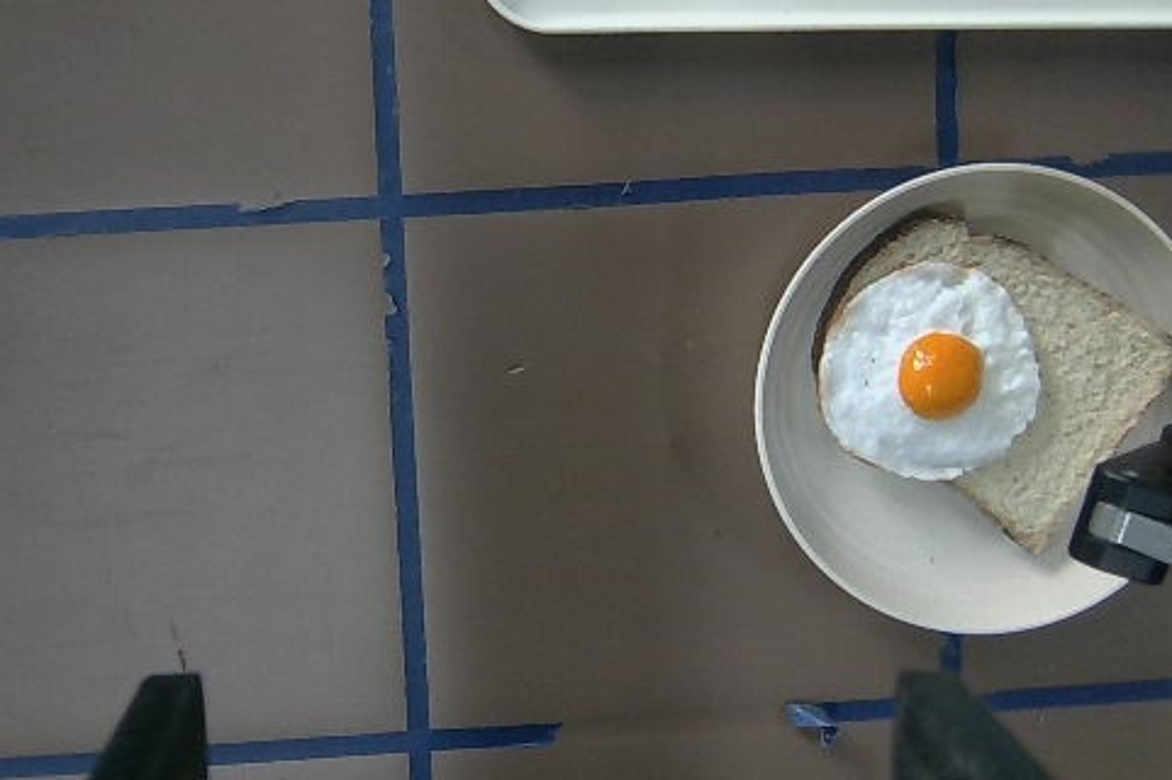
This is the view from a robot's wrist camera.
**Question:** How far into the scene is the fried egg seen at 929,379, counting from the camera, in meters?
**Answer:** 0.457 m

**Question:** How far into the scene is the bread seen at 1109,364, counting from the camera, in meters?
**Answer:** 0.473 m

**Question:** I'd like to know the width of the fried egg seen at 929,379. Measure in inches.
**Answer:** 3.5 in

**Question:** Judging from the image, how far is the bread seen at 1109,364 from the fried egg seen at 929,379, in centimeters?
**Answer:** 8.4 cm

